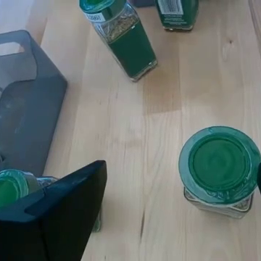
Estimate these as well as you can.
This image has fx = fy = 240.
jaw tip to the grey bin near (16, 109) distance - 315 mm.
the green-lidded jar near (219, 163) forward offset from the jaw tips along the tool axis - 16 mm.
